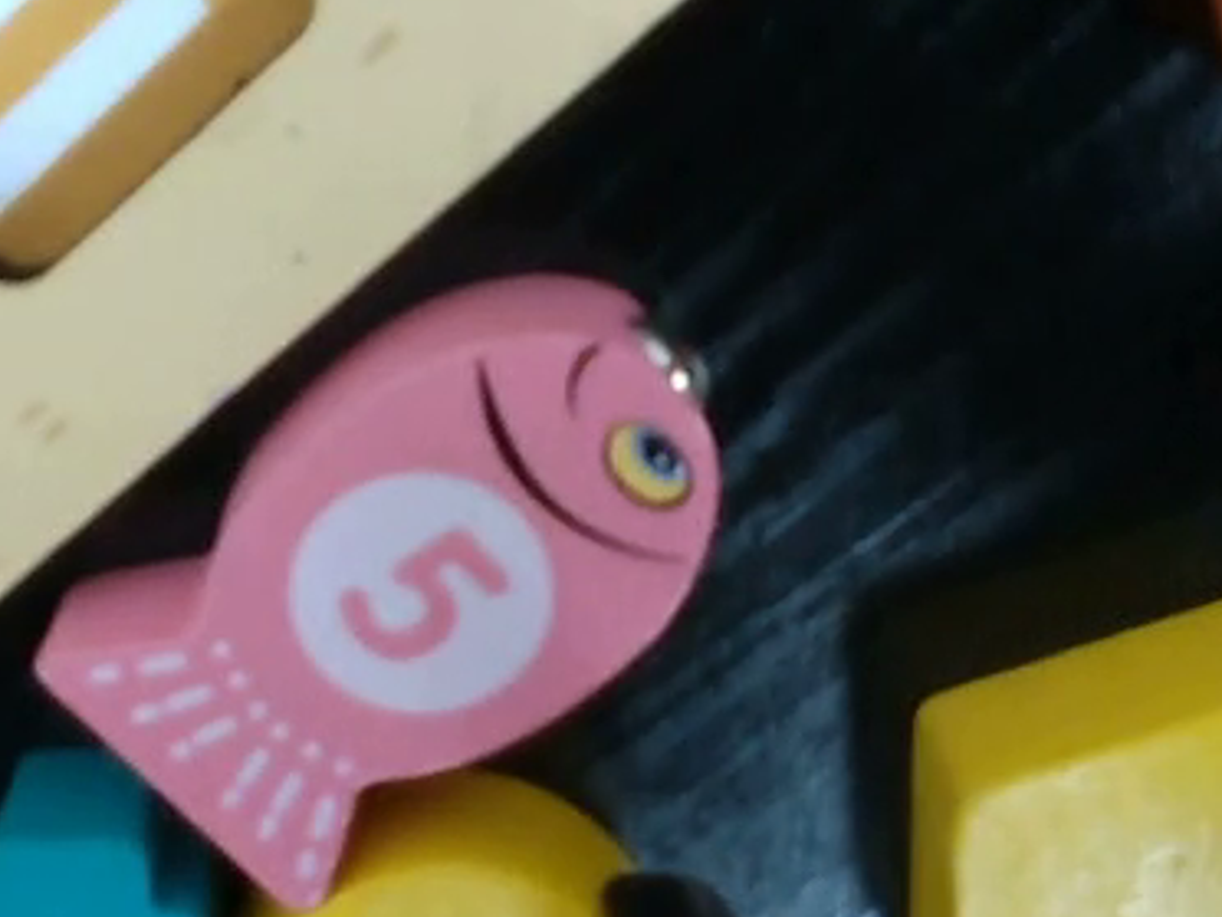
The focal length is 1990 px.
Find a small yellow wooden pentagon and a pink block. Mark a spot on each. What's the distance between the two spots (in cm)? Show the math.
Small yellow wooden pentagon: at (1161, 810), depth ≈ 12.0 cm
Pink block: at (468, 530), depth ≈ 11.2 cm
Gap in the image plane ≈ 4.5 cm
Depth gap = 12.0 - 11.2 = 0.8 cm
Distance = sqrt(gap in the image plane^2 + depth gap^2) = sqrt(4.5^2 + 0.8^2) = 4.6 cm
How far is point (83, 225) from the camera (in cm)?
11.5
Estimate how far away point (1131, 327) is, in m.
0.12
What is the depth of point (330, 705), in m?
0.12
